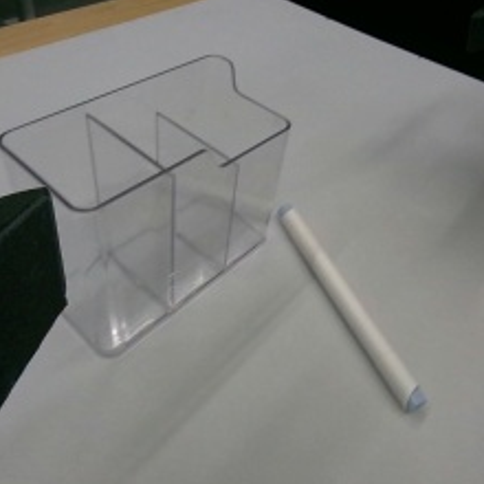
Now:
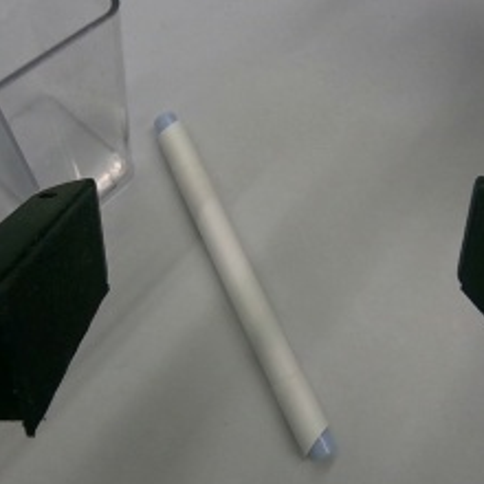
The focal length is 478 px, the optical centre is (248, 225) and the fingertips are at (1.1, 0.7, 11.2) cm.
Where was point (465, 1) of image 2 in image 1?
[470, 147]
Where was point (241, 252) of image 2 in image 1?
[345, 281]
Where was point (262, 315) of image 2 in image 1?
[363, 317]
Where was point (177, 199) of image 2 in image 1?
[296, 254]
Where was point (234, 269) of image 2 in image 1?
[341, 290]
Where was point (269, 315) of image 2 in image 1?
[367, 318]
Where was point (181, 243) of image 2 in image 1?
[301, 280]
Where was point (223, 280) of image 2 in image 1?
[333, 299]
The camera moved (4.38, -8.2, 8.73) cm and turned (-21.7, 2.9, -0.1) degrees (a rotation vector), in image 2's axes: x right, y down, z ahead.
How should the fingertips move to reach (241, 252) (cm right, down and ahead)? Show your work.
In image 1: (345, 281)
Lens distortion: small
Without the rotation = (345, 281) rotated by (21.7, -2.9, 0.1) degrees = (322, 97)
Disparity in y = 97 - 252 = -155 px
Pixels from centre = 97 - 225 = -128 px
Depth = (focal length × move down - pixels from centre × move ahead) / disparity = (478 × (-8.2) - (-128) × 8.73) / (-155) = (-3919.6 - (-1117.44)) / (-155) = -2802.16 / (-155) = 18.1 cm
Right of the camera = (x - centre x) × depth / focal length = (241 - 248) × 18.1 / 478 = -0.3 cm
Down from the camera = (y - centre y) × depth / focal length = (252 - 225) × 18.1 / 478 = 1.0 cm
Offset = (right, down, depth) - fingertips = (-0.3, 1.0, 18.1) - (1.1, 0.7, 11.2) = (-1.4, 0.3, 6.9) cm
Between the fingers? no
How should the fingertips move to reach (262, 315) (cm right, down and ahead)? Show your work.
In image 1: (363, 317)
Lens distortion: small
Without the rotation = (363, 317) rotated by (21.7, -2.9, 0.1) degrees = (337, 134)
Disparity in y = 134 - 315 = -181 px
Pixels from centre = 134 - 225 = -91 px
Depth = (focal length × move down - pixels from centre × move ahead) / disparity = (478 × (-8.2) - (-91) × 8.73) / (-181) = (-3919.6 - (-794.43)) / (-181) = -3125.17 / (-181) = 17.3 cm
Right of the camera = (x - centre x) × depth / focal length = (262 - 248) × 17.3 / 478 = 0.5 cm
Down from the camera = (y - centre y) × depth / focal length = (315 - 225) × 17.3 / 478 = 3.3 cm
Offset = (right, down, depth) - fingertips = (0.5, 3.3, 17.3) - (1.1, 0.7, 11.2) = (-0.6, 2.6, 6.1) cm
Between the fingers? no
